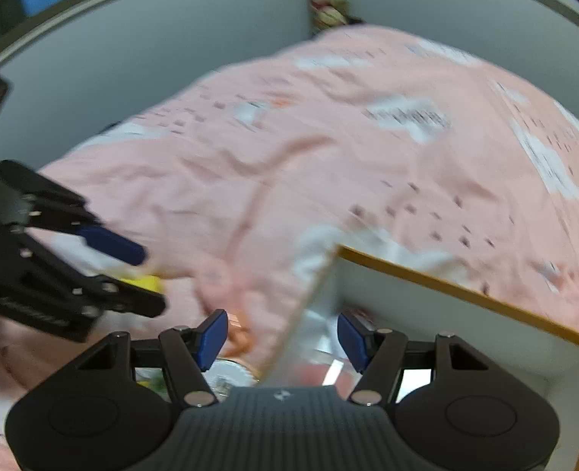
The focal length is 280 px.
From the lens, the surface at (159,194) is about 0.336 m away.
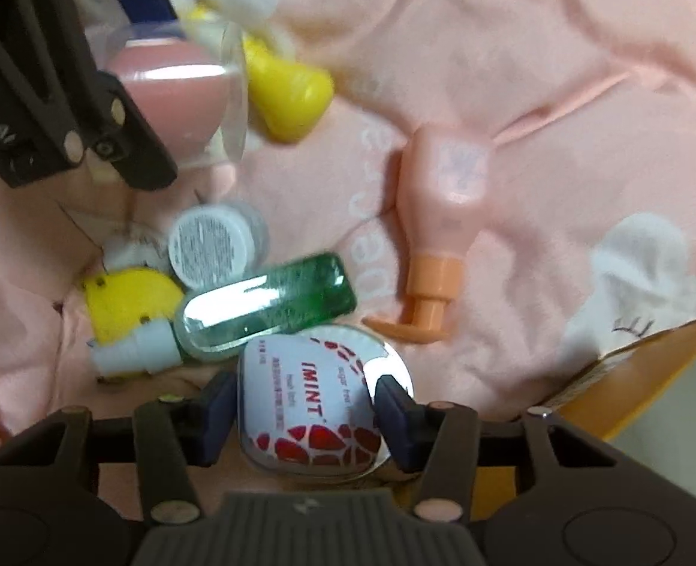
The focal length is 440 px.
From the lens, the surface at (344,215) is about 0.222 m away.
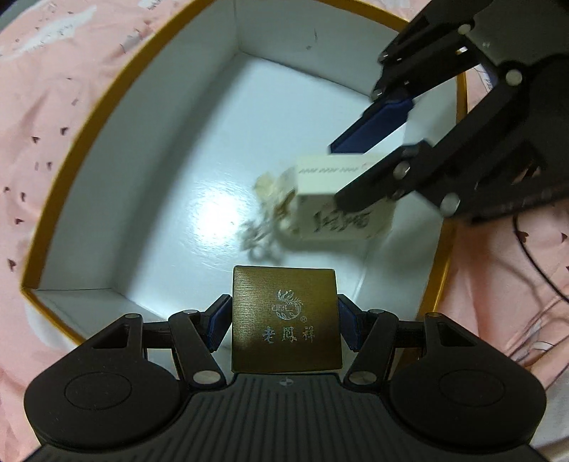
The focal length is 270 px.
From the lens, the surface at (407,396) is about 0.050 m away.
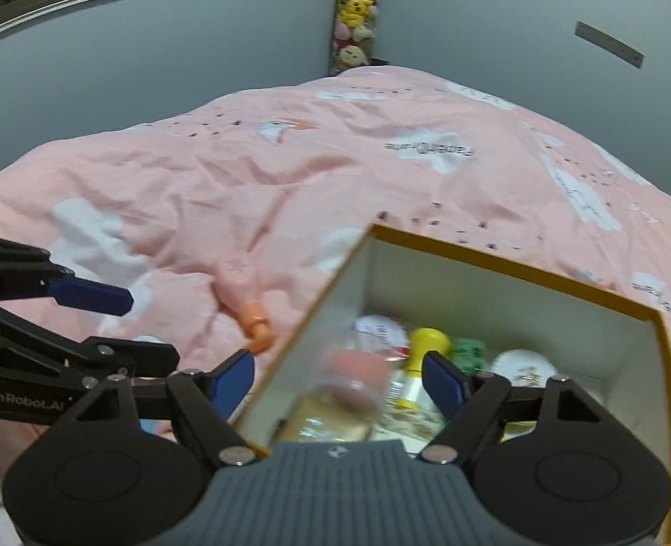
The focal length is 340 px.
From the lens, the surface at (621,169) is about 0.793 m away.
